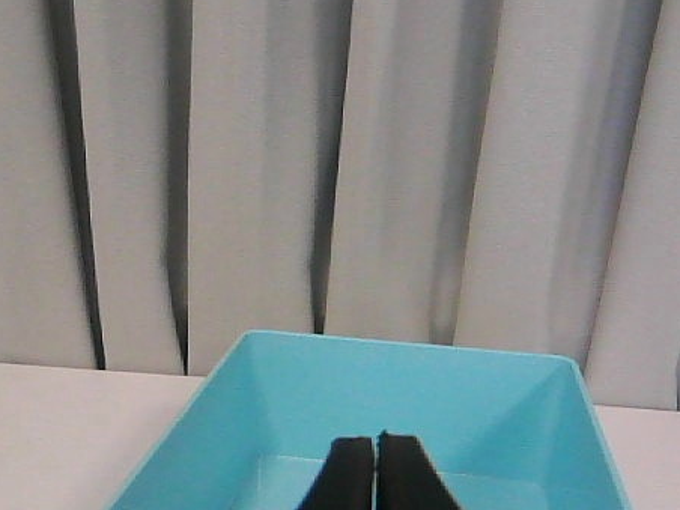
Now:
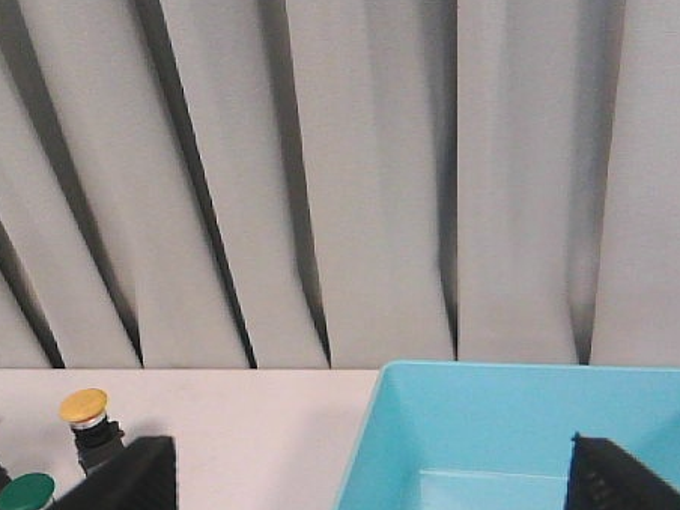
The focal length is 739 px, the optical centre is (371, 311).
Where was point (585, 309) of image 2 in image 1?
[446, 330]
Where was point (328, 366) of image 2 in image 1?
[183, 372]
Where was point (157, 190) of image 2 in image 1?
[29, 155]
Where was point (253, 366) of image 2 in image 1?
[101, 366]
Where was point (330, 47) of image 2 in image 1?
[227, 27]
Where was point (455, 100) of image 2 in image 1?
[339, 103]
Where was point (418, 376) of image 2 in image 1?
[277, 348]
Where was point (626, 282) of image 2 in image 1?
[484, 300]
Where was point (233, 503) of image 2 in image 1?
[55, 477]
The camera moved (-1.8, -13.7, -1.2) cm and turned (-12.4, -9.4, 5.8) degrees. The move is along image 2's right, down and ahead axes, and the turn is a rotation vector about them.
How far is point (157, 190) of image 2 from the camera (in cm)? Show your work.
Match in image 1: (29, 155)
Lens distortion: small
Without the rotation = (29, 155) rotated by (12.4, 9.4, -5.8) degrees = (128, 24)
Disparity in y = 24 - 190 = -166 px
Pixels from centre = 24 - 311 = -287 px
Depth = (focal length * move down - pixels from centre * move ahead) / disparity = (739 * (-13.7) - (-287) * (-1.2)) / (-166) = (-10124.3 - 344.4) / (-166) = -10468.7 / (-166) = 63.1 cm
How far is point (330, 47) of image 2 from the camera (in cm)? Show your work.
Match in image 1: (227, 27)
Lens distortion: small
Without the rotation = (227, 27) rotated by (12.4, 9.4, -5.8) degrees = (302, -155)
Disparity in y = -155 - 47 = -202 px
Pixels from centre = -155 - 311 = -466 px
Depth = (focal length * move down - pixels from centre * move ahead) / disparity = (739 * (-13.7) - (-466) * (-1.2)) / (-202) = (-10124.3 - 559.2) / (-202) = -10683.5 / (-202) = 52.9 cm
